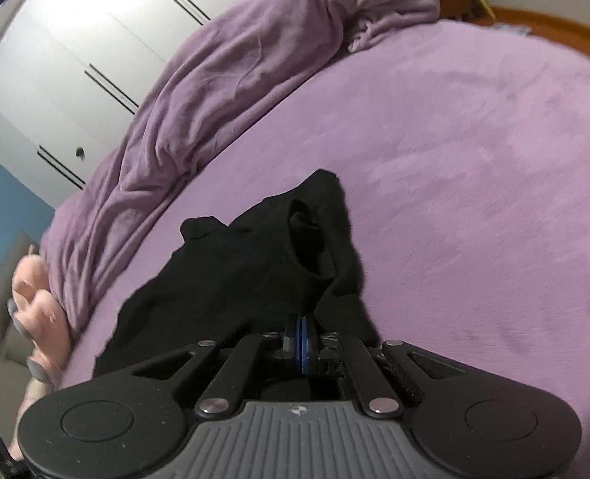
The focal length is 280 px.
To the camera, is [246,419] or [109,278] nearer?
[246,419]

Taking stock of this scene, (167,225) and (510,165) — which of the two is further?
(167,225)

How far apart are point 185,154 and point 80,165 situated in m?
2.053

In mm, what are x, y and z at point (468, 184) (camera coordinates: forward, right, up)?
(148, 104, 34)

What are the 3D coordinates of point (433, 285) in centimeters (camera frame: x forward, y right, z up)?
(13.2, 7.0, -2.3)

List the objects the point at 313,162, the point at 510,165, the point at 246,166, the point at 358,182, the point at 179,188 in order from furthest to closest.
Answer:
the point at 179,188
the point at 246,166
the point at 313,162
the point at 358,182
the point at 510,165

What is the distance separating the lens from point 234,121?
506 millimetres

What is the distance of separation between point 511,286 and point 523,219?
38 mm

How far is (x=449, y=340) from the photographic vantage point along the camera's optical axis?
11.1 cm

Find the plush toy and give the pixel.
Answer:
(36,302)

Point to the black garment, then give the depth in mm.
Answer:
(237,270), 240 mm

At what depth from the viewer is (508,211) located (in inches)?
4.73

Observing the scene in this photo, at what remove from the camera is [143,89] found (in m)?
1.679

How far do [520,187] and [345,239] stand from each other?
11.8cm

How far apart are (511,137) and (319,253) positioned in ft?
0.517

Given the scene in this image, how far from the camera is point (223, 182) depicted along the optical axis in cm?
42.8

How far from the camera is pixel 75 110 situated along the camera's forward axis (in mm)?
1568

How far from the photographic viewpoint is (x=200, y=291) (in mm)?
268

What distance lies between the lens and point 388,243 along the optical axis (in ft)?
0.554
